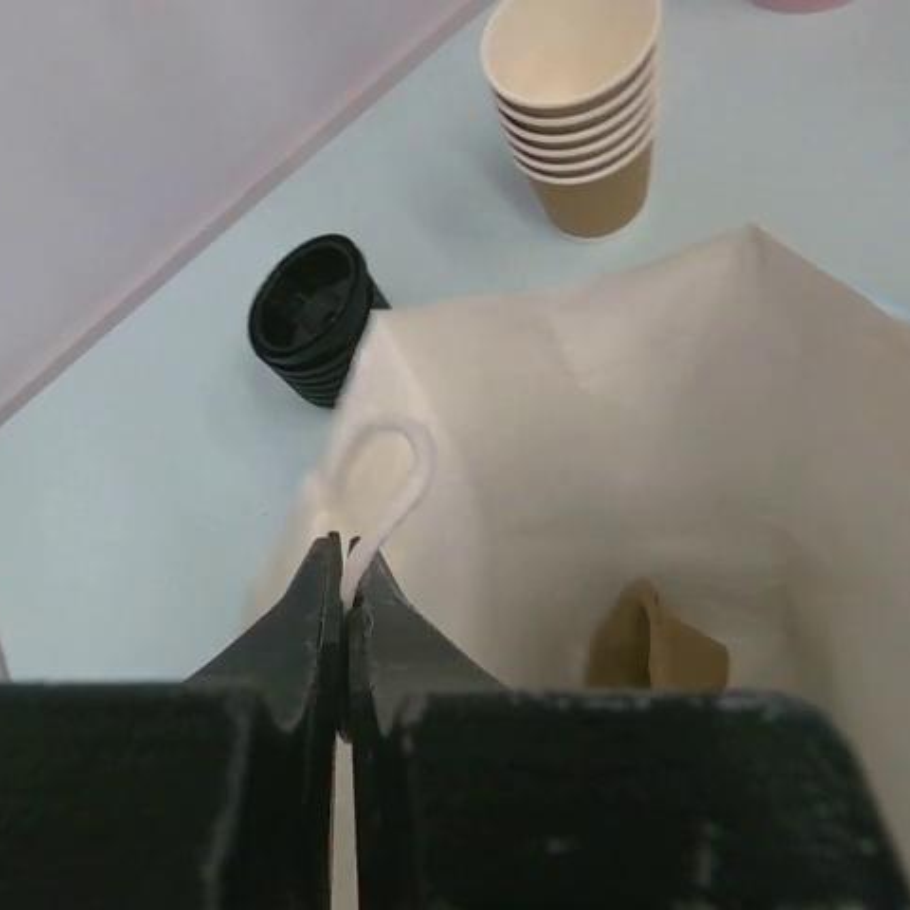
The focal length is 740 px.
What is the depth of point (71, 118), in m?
0.521
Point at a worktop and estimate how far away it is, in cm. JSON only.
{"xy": [120, 493], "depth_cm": 59.6}
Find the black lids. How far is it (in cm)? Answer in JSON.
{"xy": [309, 319], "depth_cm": 48.4}
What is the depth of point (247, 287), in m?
0.605
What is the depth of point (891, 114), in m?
0.442
